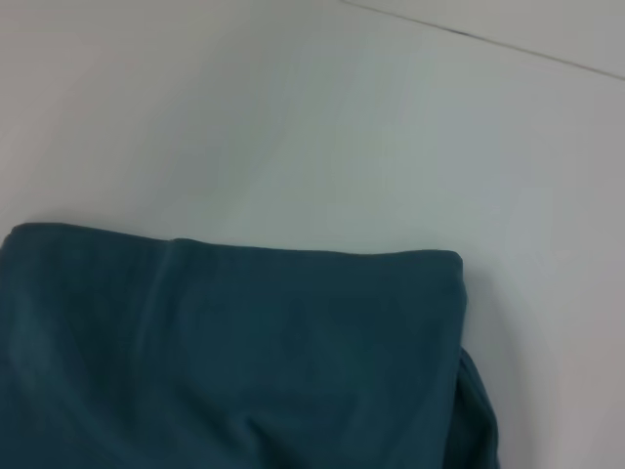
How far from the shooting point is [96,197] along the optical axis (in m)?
0.384

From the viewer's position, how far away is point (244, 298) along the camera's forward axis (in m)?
0.326

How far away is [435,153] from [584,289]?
0.380 feet

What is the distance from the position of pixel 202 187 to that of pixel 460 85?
0.179 metres

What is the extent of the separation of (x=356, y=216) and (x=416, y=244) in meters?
0.040

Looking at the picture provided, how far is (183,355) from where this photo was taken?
31.5 centimetres

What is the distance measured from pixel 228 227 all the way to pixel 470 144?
157 millimetres

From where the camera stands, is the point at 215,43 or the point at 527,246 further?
the point at 215,43

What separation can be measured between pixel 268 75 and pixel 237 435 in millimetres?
242

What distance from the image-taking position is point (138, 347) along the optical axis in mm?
318

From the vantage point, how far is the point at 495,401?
29.1 centimetres

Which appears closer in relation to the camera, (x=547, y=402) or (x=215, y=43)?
(x=547, y=402)

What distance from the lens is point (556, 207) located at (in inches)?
13.25

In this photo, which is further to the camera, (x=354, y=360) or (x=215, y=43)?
(x=215, y=43)

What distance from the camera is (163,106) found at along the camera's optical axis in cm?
41.3

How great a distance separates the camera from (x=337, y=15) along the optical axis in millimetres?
431

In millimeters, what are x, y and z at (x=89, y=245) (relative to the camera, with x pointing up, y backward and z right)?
(-6, -354, -136)

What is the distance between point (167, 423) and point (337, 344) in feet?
0.306

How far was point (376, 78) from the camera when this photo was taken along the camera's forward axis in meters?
0.399

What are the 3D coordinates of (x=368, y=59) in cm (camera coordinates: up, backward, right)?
(12.2, -40.8, 3.4)

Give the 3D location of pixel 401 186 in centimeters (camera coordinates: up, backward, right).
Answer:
(3.0, -35.6, 5.0)
